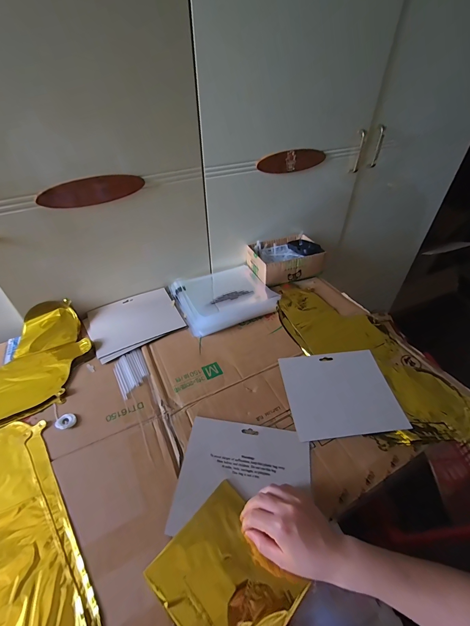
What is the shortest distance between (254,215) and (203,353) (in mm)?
502

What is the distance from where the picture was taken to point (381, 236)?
125.6 cm

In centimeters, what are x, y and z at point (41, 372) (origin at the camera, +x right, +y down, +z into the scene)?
(-38.0, 11.6, 55.3)

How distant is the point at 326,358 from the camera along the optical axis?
58.2 cm

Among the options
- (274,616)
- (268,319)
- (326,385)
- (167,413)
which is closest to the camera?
(274,616)

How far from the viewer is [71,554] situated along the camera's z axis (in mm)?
358

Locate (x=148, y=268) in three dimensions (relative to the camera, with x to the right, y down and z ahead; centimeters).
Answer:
(-22.8, -11.9, 74.5)

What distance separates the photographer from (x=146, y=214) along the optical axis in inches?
27.02

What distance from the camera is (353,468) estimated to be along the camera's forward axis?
43.8 centimetres

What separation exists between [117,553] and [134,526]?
1.23 inches

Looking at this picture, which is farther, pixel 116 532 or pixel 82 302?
pixel 82 302

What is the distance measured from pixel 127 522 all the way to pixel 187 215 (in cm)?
64.5

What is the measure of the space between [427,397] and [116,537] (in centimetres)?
55.5

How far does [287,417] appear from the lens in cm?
49.5

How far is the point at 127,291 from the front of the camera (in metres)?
0.73

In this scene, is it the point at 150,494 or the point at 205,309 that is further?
the point at 205,309

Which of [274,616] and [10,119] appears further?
[10,119]

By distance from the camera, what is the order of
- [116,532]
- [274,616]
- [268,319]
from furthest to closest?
[268,319] → [116,532] → [274,616]

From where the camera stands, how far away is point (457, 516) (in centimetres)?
78.8

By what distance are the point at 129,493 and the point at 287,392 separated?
30.1 cm

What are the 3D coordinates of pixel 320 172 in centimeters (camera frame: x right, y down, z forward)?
(24.6, -40.5, 81.5)

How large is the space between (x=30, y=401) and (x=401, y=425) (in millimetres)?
662

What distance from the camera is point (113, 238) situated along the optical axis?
2.178ft
